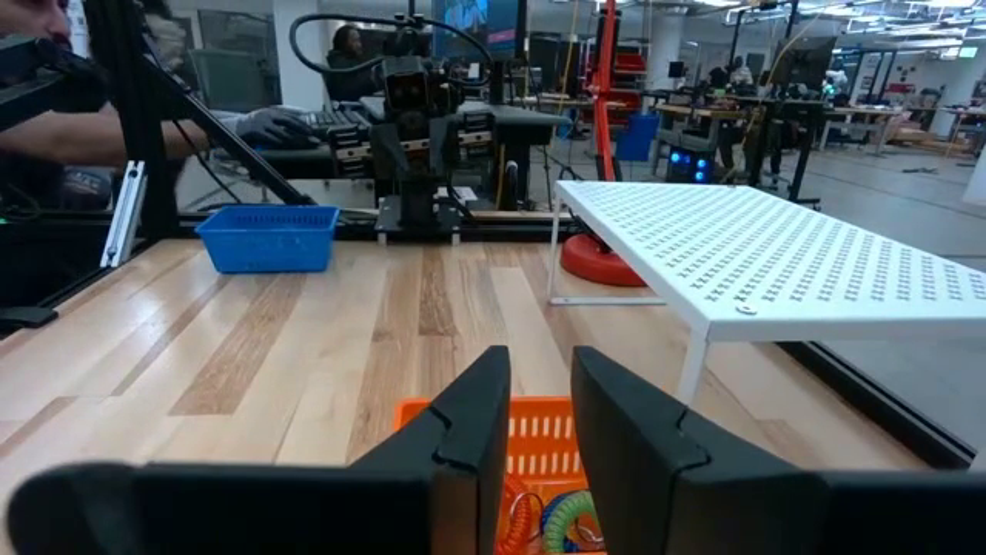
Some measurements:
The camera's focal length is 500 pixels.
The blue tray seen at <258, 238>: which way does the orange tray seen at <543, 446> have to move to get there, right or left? Left.
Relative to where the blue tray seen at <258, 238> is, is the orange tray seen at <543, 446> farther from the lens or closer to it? Closer.
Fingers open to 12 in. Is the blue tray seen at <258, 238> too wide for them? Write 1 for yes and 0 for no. 0
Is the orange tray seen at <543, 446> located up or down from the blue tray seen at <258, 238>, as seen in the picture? Down.
